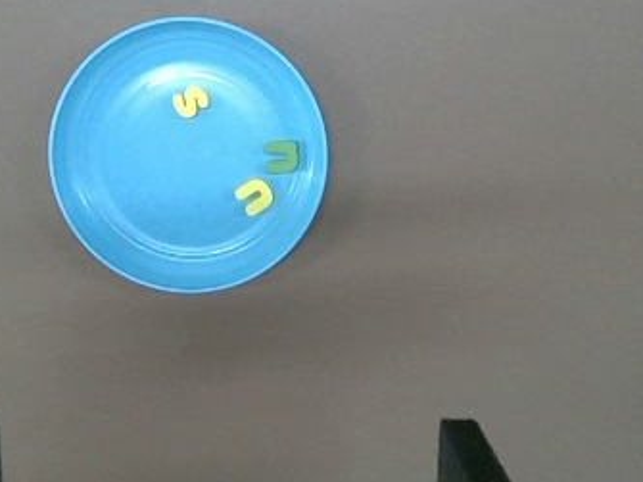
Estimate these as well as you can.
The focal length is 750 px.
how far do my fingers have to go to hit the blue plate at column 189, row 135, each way To get to the blue plate: 4.8 centimetres to the left, 4.3 centimetres up and 38.3 centimetres forward.
